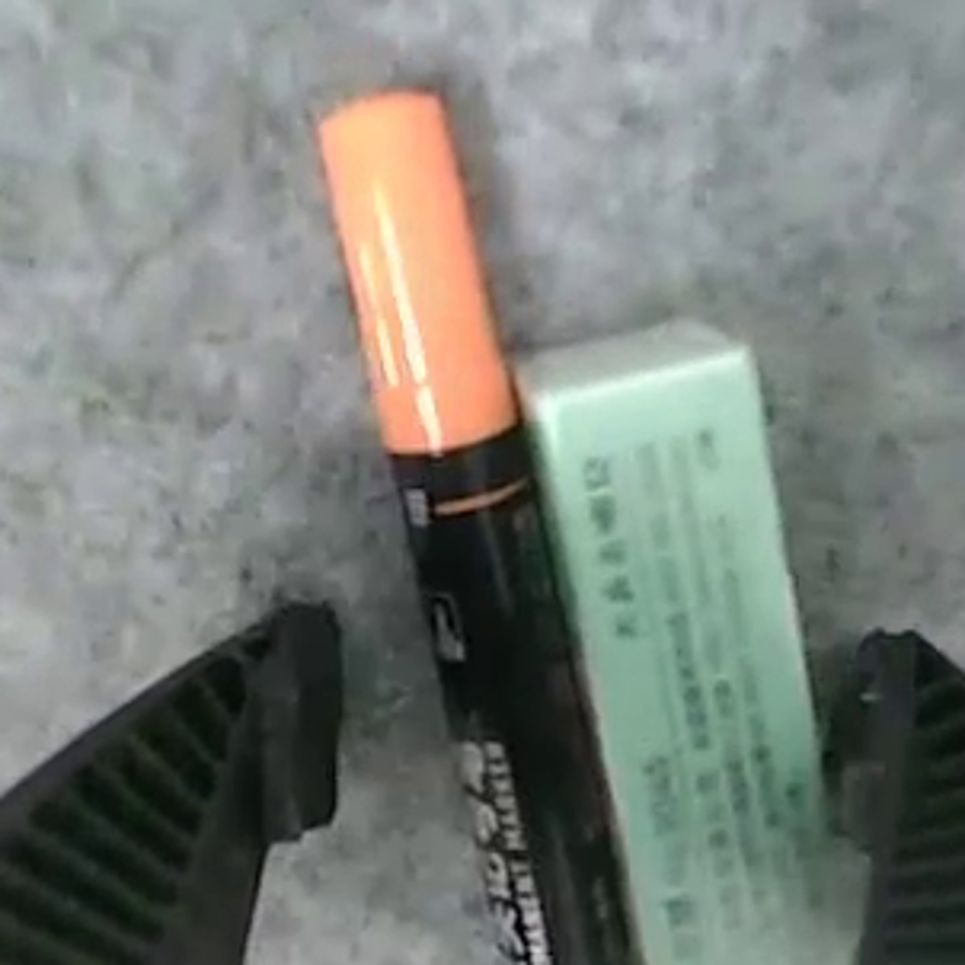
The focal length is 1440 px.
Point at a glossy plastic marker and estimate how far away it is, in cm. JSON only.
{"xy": [394, 180], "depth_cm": 10.9}
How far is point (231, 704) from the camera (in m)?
0.109
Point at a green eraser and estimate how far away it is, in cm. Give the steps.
Position in the image: (650, 420)
Edges: (599, 735), (809, 692)
Apparent size = √((809 − 599)² + (735 − 692)²) = 214 px
Actual size ≈ 1.7 cm
Depth = focal length × actual size / apparent size = 1440 × 1.7 / 214 = 11.4 cm
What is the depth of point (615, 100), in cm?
11.4
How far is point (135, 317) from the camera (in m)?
0.116
